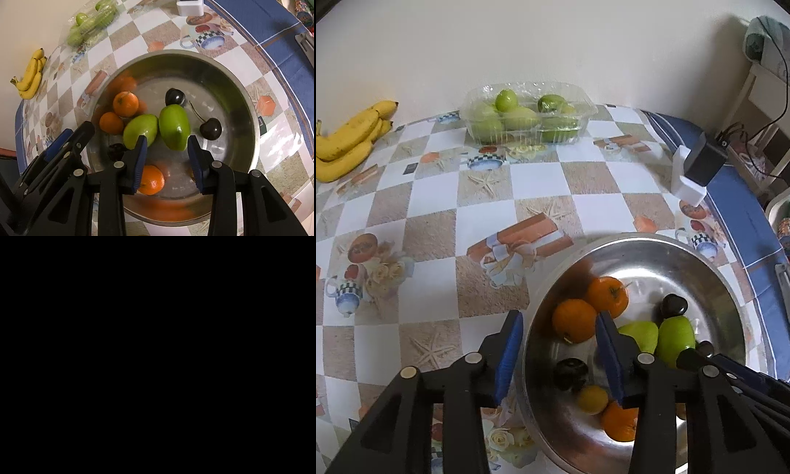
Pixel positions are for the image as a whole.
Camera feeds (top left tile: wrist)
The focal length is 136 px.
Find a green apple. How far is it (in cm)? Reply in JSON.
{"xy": [175, 127], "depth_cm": 14.7}
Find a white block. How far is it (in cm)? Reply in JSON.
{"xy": [190, 8], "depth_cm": 20.2}
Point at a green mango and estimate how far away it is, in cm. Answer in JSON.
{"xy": [141, 131], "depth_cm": 15.9}
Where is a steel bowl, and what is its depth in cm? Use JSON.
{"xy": [244, 94], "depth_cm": 13.6}
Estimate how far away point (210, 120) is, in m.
0.15
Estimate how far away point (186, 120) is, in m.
0.15
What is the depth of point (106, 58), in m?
0.25
